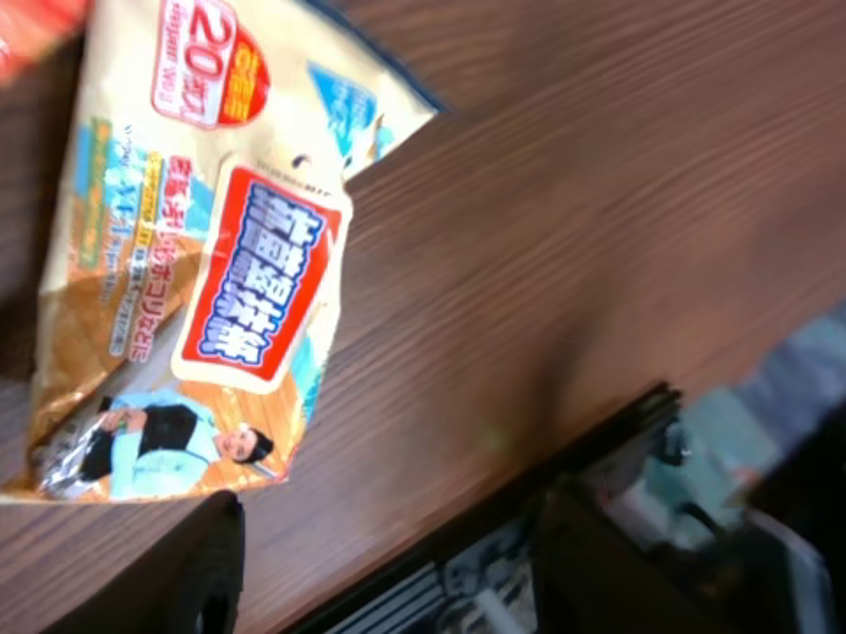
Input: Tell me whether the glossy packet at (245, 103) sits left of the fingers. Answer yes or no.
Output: yes
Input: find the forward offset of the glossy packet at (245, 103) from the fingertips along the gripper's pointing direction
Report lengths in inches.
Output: It's 5.2 in.
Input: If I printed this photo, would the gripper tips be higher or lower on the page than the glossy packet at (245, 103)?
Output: The gripper tips are lower in the photo.
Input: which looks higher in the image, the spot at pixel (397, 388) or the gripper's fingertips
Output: The spot at pixel (397, 388) is higher in the image.
